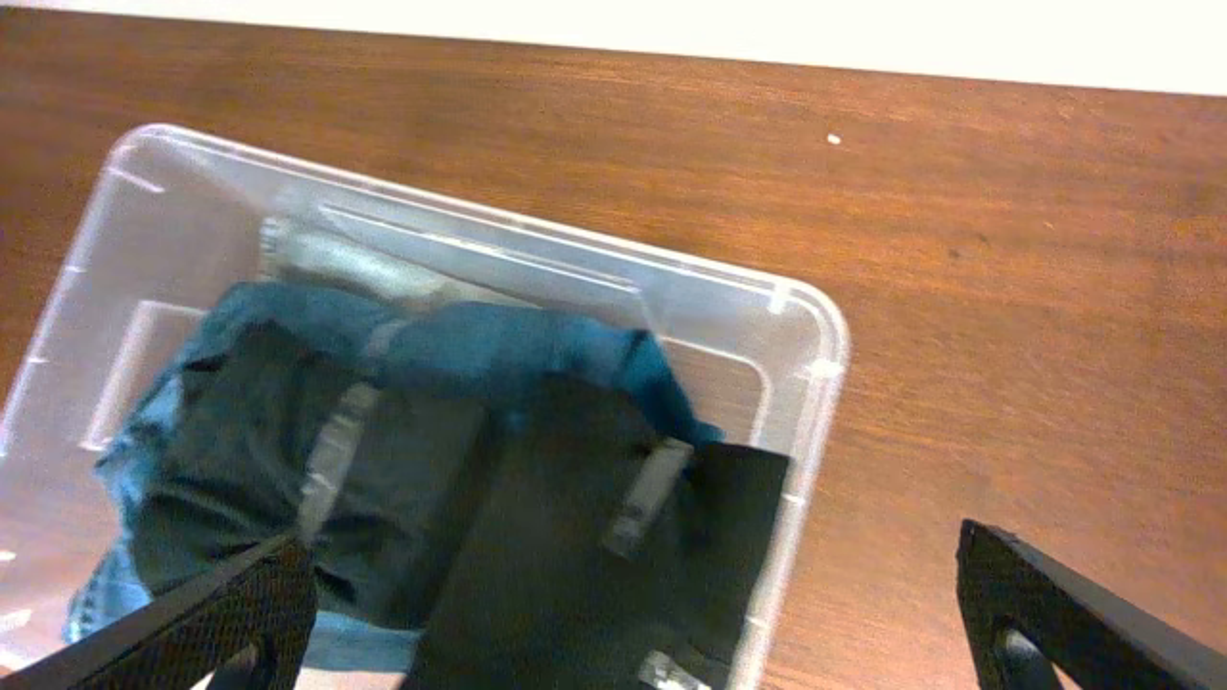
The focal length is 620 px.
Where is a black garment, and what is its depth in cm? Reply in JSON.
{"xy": [556, 614], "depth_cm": 23.7}
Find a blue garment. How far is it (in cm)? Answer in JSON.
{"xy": [474, 351], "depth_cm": 33.8}
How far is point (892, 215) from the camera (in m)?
0.400
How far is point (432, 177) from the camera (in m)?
0.455
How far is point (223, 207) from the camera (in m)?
0.386
